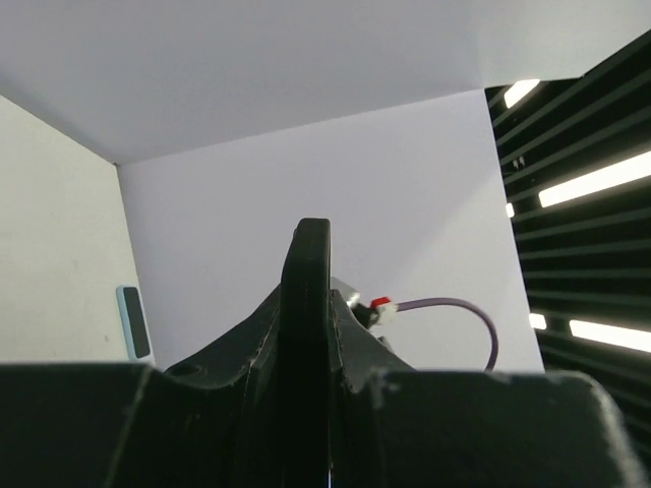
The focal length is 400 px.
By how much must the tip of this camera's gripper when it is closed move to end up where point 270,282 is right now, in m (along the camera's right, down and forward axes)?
(-0.123, 0.063, 0.812)

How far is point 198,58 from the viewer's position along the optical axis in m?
0.621

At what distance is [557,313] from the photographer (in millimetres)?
2872

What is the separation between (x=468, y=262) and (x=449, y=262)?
0.052 meters

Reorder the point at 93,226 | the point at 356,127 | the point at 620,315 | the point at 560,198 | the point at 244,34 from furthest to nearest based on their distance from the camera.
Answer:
the point at 560,198, the point at 620,315, the point at 356,127, the point at 93,226, the point at 244,34

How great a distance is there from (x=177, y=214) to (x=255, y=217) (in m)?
0.187

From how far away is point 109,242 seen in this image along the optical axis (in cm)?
79.8

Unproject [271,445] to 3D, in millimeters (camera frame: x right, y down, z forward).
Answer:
(-11, 43, 87)

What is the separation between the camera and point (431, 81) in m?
0.905

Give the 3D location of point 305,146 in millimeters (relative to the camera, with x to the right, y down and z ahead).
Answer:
(-44, -252, 994)

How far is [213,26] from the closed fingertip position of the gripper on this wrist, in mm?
545

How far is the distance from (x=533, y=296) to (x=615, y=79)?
66.17 inches

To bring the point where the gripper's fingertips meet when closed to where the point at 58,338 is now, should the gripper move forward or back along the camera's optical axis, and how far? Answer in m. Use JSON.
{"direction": "forward", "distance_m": 0.424}

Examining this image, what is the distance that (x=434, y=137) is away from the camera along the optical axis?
3.330 feet

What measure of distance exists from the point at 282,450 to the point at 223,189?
0.930 meters

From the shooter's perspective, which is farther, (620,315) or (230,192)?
(620,315)

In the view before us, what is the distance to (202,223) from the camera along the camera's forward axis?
3.154 feet

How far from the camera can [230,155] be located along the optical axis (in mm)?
982

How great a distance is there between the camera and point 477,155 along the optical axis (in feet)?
3.354

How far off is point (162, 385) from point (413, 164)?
3.375 feet

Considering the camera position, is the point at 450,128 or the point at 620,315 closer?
the point at 450,128

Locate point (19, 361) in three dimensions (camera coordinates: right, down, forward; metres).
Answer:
(-0.378, 0.140, 0.492)

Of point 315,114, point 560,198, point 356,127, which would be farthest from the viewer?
point 560,198

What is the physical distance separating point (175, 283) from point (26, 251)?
401mm

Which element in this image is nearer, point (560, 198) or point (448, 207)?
point (448, 207)

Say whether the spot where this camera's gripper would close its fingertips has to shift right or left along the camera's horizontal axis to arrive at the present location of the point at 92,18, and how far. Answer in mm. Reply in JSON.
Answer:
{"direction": "left", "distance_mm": 285}

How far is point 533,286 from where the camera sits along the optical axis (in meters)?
3.067
